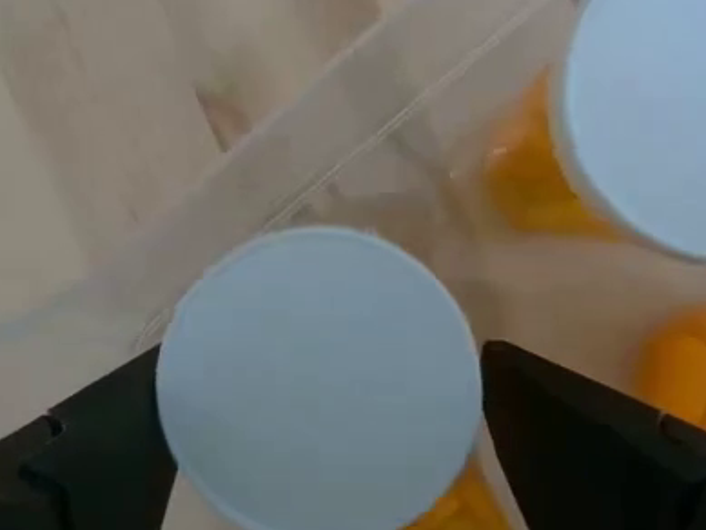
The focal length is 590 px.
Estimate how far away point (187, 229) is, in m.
0.156
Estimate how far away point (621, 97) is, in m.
0.078
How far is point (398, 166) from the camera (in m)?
0.149
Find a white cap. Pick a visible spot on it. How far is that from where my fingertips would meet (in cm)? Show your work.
Where the fingertips would meet: pixel (344, 361), depth ≈ 10.9 cm
White cap: pixel (320, 367), depth ≈ 8.3 cm
Ahead = object depth − fingertip depth = 8.3 − 10.9 = -2.6 cm
Right of the fingertips ≈ -0.6 cm
Down from the fingertips ≈ -0.3 cm
Straight-line distance = √(ahead² + right² + down²) = √((-2.6)² + (-0.6)² + (-0.3)²) = 2.7 cm
